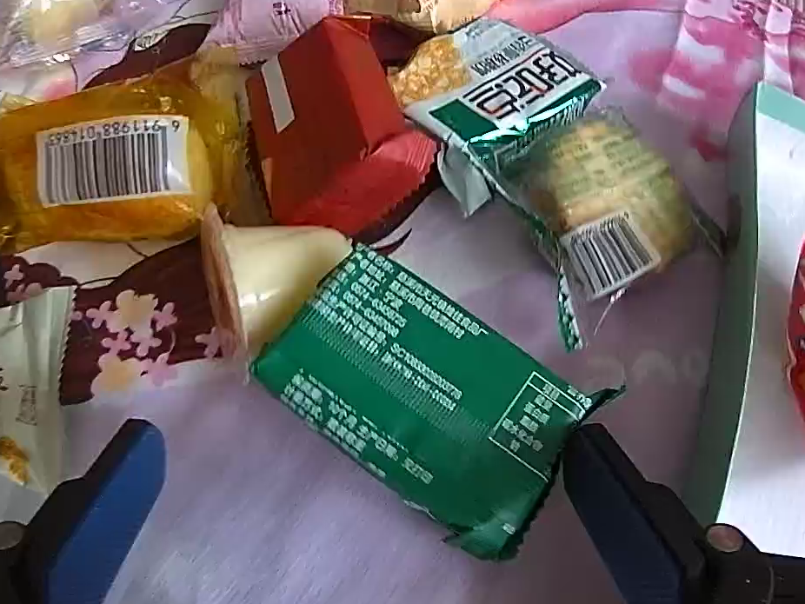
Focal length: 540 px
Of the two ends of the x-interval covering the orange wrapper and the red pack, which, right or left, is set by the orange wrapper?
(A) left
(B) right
(A)
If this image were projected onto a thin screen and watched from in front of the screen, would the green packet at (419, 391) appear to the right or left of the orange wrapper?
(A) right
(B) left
(A)
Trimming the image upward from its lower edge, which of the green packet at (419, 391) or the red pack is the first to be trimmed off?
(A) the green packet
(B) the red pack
(A)
